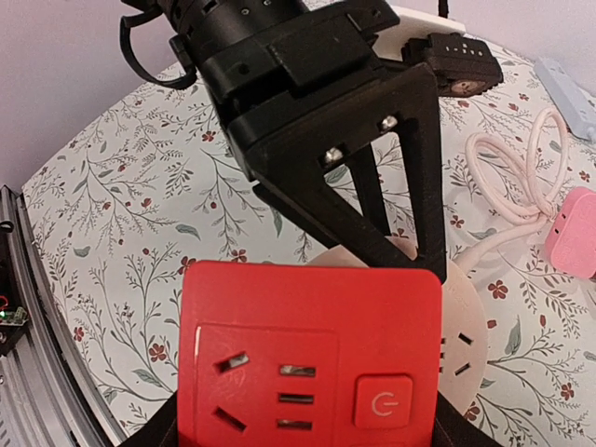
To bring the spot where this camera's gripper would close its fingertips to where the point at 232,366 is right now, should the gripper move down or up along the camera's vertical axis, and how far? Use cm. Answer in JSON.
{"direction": "up", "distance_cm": 2.3}

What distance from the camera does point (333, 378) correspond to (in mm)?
59

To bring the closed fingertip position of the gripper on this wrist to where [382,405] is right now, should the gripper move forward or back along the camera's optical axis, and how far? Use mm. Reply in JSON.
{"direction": "back", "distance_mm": 37}

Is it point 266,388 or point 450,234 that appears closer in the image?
point 266,388

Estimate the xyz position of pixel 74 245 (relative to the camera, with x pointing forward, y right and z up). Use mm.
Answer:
(288, -245, -26)

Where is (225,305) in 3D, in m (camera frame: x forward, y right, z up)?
(0.064, -0.015, -0.018)

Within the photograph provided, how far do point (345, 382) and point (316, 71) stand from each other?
0.08 meters

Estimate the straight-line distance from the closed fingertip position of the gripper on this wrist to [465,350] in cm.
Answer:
7.2

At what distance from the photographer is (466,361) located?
0.11 metres

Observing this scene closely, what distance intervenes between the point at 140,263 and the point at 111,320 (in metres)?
0.06

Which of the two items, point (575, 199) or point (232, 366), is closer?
point (232, 366)

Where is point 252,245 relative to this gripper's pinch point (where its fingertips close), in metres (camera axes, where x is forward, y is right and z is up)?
(0.169, -0.040, 0.033)

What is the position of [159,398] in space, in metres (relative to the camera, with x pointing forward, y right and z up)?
(0.199, -0.105, -0.133)

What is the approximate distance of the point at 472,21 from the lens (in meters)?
0.42

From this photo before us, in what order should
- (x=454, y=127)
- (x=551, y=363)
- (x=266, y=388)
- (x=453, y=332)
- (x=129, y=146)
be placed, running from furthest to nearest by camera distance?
(x=129, y=146)
(x=454, y=127)
(x=551, y=363)
(x=453, y=332)
(x=266, y=388)

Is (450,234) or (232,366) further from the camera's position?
(450,234)

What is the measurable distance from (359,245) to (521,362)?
0.19 meters

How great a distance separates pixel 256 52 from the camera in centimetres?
7.8

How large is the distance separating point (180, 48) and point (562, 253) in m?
0.30

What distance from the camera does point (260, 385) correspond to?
0.06m

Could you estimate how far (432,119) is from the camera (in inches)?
3.76

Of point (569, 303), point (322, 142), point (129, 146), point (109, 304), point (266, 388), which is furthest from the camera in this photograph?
point (129, 146)

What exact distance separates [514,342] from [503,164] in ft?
0.59

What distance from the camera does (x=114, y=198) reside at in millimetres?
316

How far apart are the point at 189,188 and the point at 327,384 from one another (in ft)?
0.92

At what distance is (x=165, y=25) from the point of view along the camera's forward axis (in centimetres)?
45.6

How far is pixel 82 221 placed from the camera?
30.5cm
